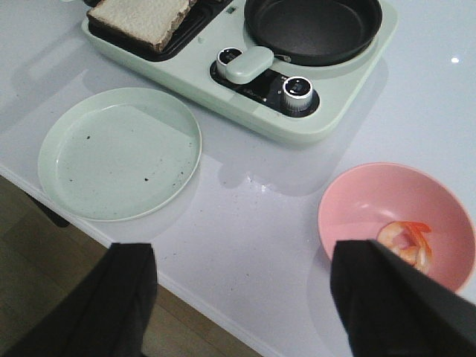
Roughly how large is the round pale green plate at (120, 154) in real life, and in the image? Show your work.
Actual span ≈ 18.3 cm
Edges: (39, 154), (200, 154)
Span in pixels = 200 − 39 = 161 px
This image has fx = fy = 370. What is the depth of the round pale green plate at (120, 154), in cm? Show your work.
Distance from the camera = focal length × actual span / span in pixels = 370 × 18.3 / 161 = 42.1 cm
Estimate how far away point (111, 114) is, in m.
0.469
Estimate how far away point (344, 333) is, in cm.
33.4
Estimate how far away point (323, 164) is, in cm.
42.8
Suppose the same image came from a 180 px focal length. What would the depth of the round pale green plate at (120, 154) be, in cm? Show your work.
Distance from the camera = focal length × actual span / span in pixels = 180 × 18.3 / 161 = 20.5 cm
